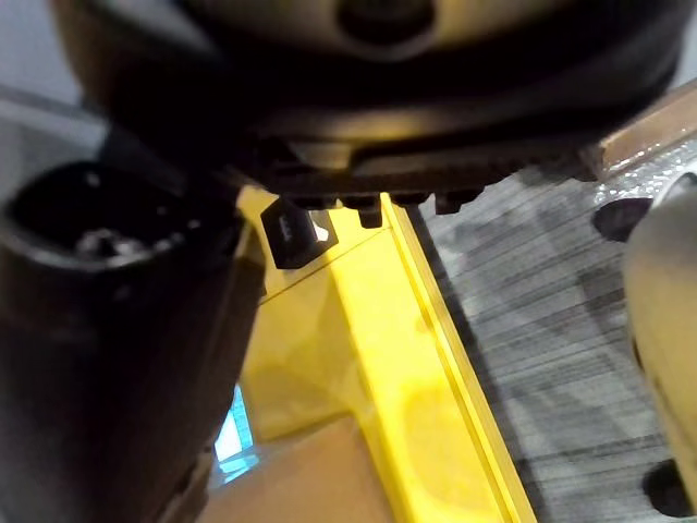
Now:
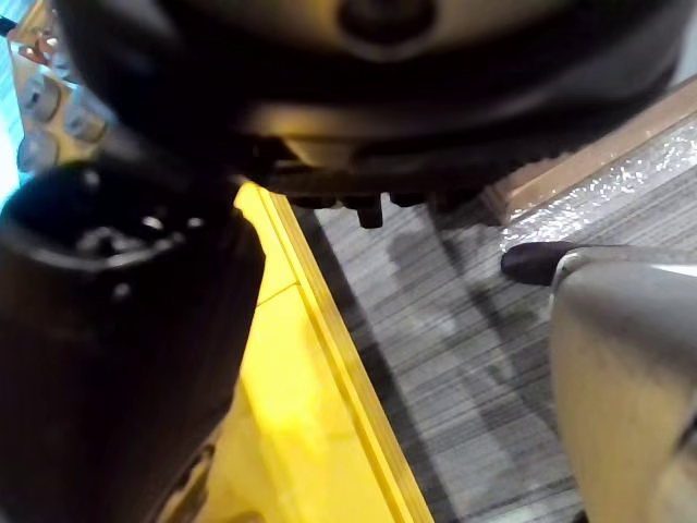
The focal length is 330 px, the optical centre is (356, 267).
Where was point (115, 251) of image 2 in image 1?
on the gripper
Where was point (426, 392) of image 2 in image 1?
[502, 342]
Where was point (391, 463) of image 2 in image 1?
[466, 389]
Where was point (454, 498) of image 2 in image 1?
[524, 440]
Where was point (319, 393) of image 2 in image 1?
[404, 325]
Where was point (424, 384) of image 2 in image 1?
[501, 334]
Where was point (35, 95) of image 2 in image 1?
hidden
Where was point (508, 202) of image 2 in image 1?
[607, 154]
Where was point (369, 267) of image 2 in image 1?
[452, 223]
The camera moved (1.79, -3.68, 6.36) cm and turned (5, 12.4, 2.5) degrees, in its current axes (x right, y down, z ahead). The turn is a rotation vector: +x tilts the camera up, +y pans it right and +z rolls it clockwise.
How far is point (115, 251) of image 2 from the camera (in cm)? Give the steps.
In image 1: it moves with the camera, so can't triangulate
Depth by eye ≈ 3.9 cm
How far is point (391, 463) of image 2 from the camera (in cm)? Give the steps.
In image 1: (466, 389)
Lens distortion: small
Without the rotation = (466, 389) rotated by (-5, -12.4, -2.5) degrees = (399, 413)
Parallax in y = 413 − 463 = -50 px
Pixels from centre = 413 − 267 = 146 px
Depth = (focal length × move down − pixels from centre × move ahead) ÷ parallax = (330 × (-3.68) − 146 × 6.36) ÷ (-50) = (-1214.4 − 928.56) ÷ (-50) = -2142.96 ÷ (-50) = 42.9 cm
